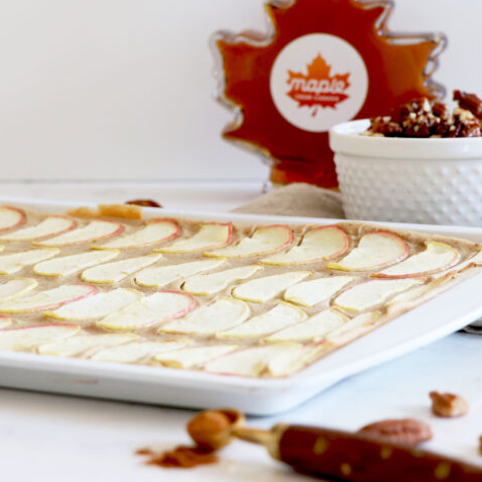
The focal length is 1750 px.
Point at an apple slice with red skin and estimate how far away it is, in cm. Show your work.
Position in the image: (150, 311)
Edges: (97, 325), (195, 299)
Apparent span = √((195 - 97)² + (325 - 299)²) = 101 px
Physical span ≈ 3.9 cm
Distance = focal length × physical span / apparent span = 1750 × 3.9 / 101 = 67.6 cm
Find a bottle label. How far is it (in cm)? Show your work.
Position in the image: (319, 81)
Edges: (275, 104), (361, 60)
Apparent span = √((361 - 275)² + (104 - 60)²) = 97 px
Physical span ≈ 5.4 cm
Distance = focal length × physical span / apparent span = 1750 × 5.4 / 97 = 97.4 cm
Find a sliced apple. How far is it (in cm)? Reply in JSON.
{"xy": [46, 298], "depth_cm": 69.1}
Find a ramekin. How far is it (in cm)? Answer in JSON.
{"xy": [445, 176], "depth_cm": 80.8}
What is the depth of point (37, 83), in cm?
108.9
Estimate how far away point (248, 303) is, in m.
0.680
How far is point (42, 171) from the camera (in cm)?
110.2
